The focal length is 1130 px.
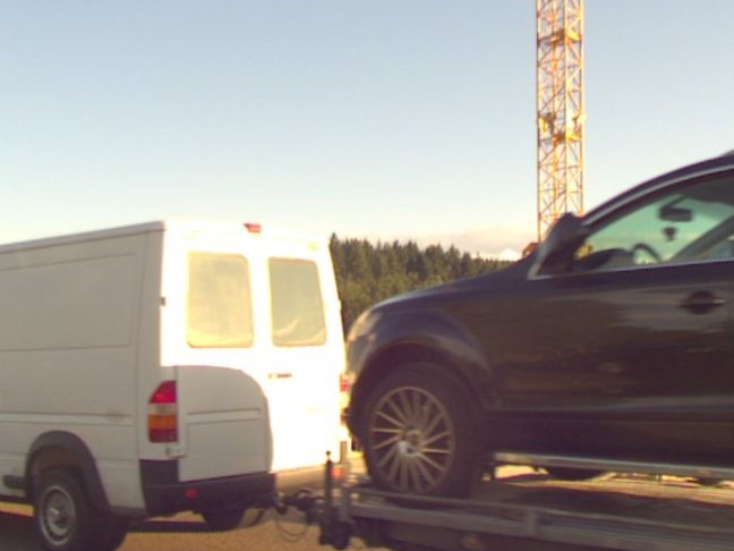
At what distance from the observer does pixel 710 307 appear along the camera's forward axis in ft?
16.4

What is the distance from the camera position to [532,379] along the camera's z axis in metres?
5.71

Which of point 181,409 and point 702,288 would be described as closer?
point 702,288

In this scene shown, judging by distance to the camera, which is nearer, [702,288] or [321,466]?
[702,288]

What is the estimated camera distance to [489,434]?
7662mm

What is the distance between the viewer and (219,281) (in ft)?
22.6

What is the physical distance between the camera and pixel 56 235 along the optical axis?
8.05m

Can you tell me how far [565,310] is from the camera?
18.9ft

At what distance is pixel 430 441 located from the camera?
7101mm

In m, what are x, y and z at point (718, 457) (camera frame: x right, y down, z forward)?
(1.51, 0.76, 4.87)

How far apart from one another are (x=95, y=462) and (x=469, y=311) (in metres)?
2.70

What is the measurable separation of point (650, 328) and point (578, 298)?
55cm

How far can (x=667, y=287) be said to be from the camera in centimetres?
513

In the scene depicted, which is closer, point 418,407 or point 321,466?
point 321,466

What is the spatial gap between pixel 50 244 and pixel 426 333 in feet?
9.32

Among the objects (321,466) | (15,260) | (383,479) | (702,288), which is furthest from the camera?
(15,260)

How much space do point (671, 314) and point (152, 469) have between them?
355cm

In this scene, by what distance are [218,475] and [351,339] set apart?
1.14m

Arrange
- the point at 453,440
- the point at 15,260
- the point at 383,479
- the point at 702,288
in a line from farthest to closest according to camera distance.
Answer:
the point at 15,260 → the point at 453,440 → the point at 383,479 → the point at 702,288

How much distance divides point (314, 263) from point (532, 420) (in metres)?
1.51

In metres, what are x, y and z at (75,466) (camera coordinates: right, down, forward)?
(-2.00, 1.27, 7.62)

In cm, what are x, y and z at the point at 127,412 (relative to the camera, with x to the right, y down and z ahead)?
(-156, 86, 726)

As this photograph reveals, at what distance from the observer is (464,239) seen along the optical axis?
25.2ft
